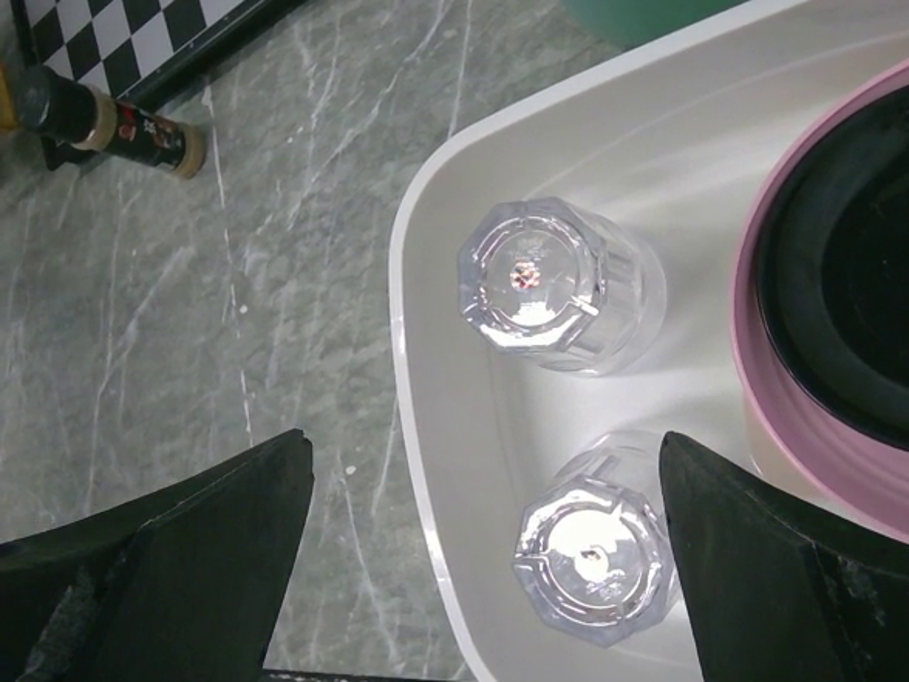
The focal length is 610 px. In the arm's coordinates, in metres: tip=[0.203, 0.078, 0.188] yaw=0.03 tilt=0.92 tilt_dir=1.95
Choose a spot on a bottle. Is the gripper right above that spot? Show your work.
Bottle: pixel (70, 112)
Spot straight below the gripper: (645, 393)
Gap right in the image ≈ -0.326 m
Gap up in the image ≈ 0.165 m
Image right, in the arm's axes = (cos(yaw), sin(yaw)) = (cos(0.03), sin(0.03)) = (1.000, 0.030)
Image up, in the arm's axes = (-sin(yaw), cos(yaw)) = (-0.030, 1.000)
Move = gap right · image right + gap up · image up = -0.326 · (1.000, 0.030) + 0.165 · (-0.030, 1.000) = (-0.331, 0.155) m
Target = tip + move = (0.203, 0.078) + (-0.331, 0.155) = (-0.128, 0.233) m
Distance to move = √((-0.331)² + 0.155²) = 0.365 m
Lined up (within 0.02 m)? 0.365 ≥ 0.02, so no
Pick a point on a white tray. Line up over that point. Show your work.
White tray: pixel (660, 139)
Spot straight below the gripper: (645, 393)
Gap right in the image ≈ 0.011 m
Gap up in the image ≈ 0.123 m
Image right, in the arm's axes = (cos(yaw), sin(yaw)) = (cos(0.03), sin(0.03)) = (1.000, 0.030)
Image up, in the arm's axes = (-sin(yaw), cos(yaw)) = (-0.030, 1.000)
Move = gap right · image right + gap up · image up = 0.011 · (1.000, 0.030) + 0.123 · (-0.030, 1.000) = (0.007, 0.123) m
Target = tip + move = (0.203, 0.078) + (0.007, 0.123) = (0.210, 0.201) m
Distance to move = √(0.007² + 0.123²) = 0.123 m
Lined up before the move (within 0.02 m)? 0.123 ≥ 0.02, so no
